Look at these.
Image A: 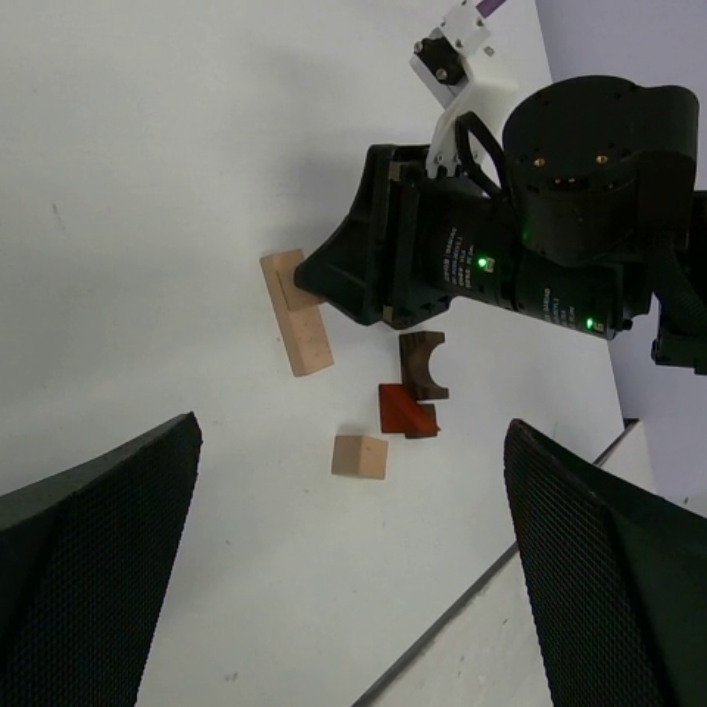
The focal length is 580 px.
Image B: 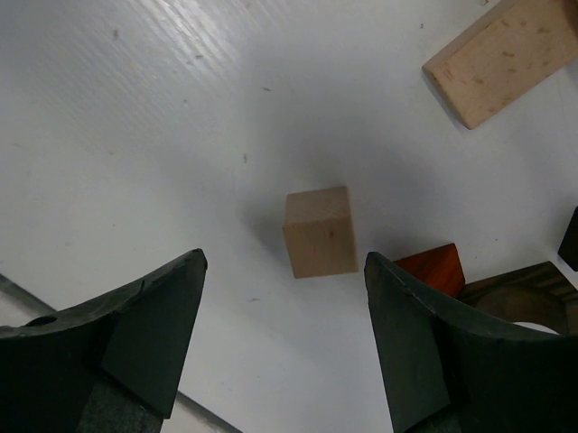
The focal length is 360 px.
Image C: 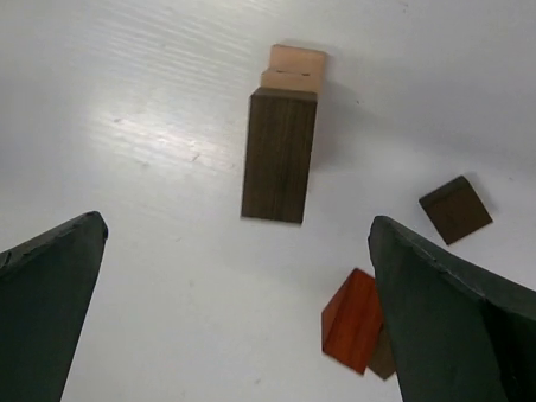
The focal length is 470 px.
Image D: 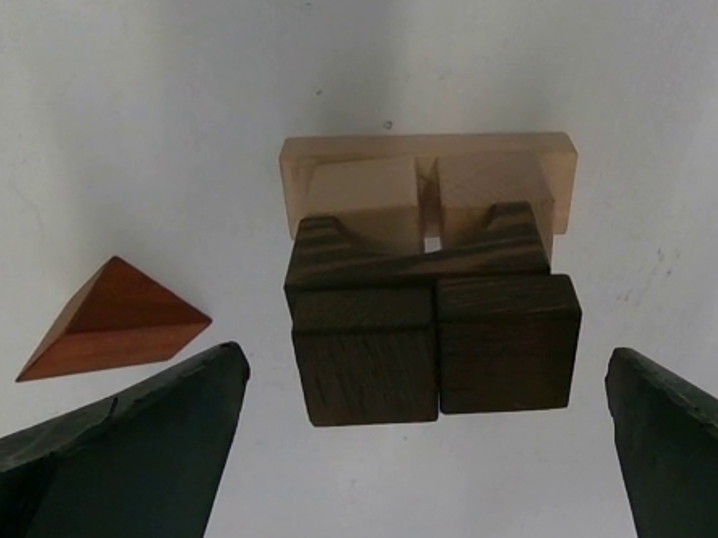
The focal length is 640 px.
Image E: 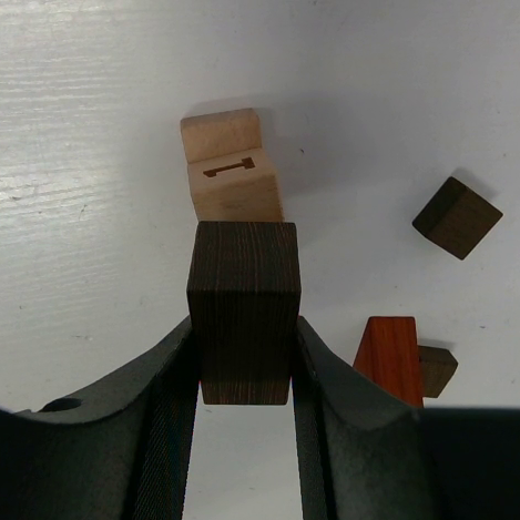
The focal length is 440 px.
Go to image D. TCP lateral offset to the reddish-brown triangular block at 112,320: 10.3 cm left
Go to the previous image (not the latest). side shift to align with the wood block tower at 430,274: 0.2 cm right
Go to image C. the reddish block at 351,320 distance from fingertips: 17.1 cm
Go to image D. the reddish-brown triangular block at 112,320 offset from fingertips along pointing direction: 3.8 cm
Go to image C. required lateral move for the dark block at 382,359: right
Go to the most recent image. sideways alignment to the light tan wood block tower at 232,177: 0.5 cm left
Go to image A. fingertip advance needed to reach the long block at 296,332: 19.4 cm
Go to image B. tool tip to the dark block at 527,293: 13.0 cm
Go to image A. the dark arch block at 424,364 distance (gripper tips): 37.2 cm
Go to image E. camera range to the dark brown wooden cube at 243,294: 11.5 cm
